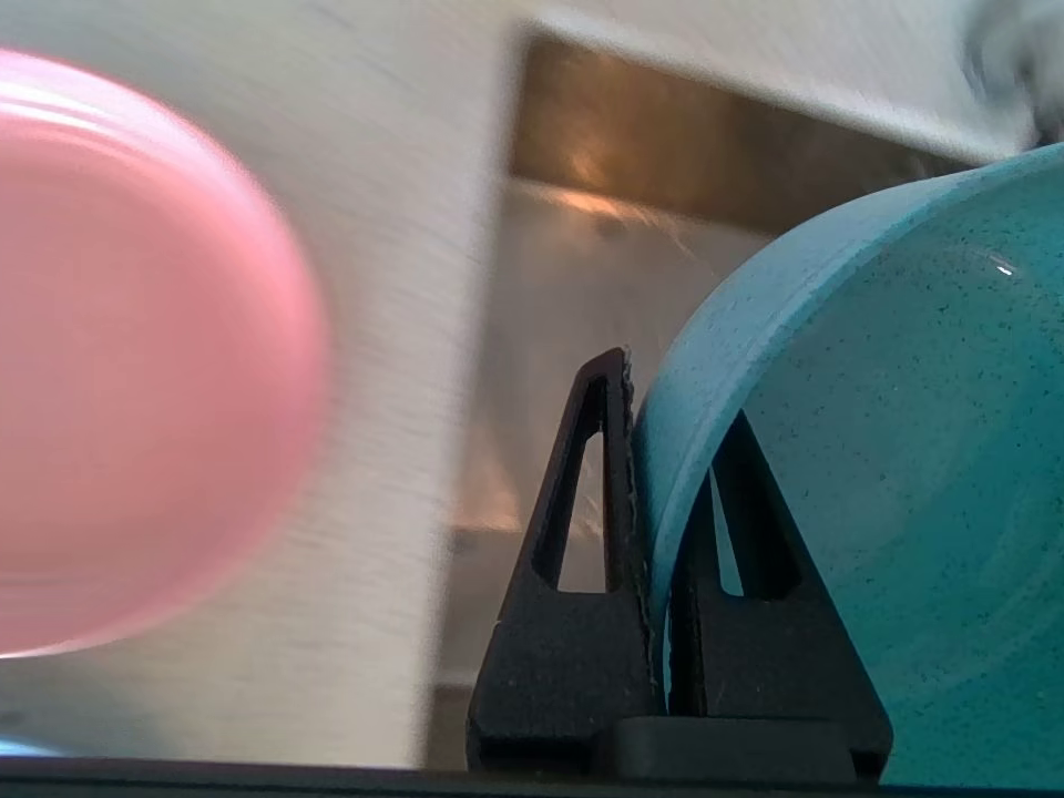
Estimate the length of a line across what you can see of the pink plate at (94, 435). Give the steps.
True size ≈ 20.3 cm
Endpoints: (94, 75), (94, 645)
Size in the image = 645 - 75 = 570 px
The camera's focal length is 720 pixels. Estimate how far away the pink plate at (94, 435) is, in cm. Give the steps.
Depth = focal length * true size / size in the image = 720 * 20.3 / 570 = 25.6 cm
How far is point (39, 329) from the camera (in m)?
0.26
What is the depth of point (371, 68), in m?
0.31
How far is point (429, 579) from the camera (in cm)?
31.6
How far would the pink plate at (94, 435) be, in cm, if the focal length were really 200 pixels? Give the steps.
Depth = focal length * true size / size in the image = 200 * 20.3 / 570 = 7.1 cm
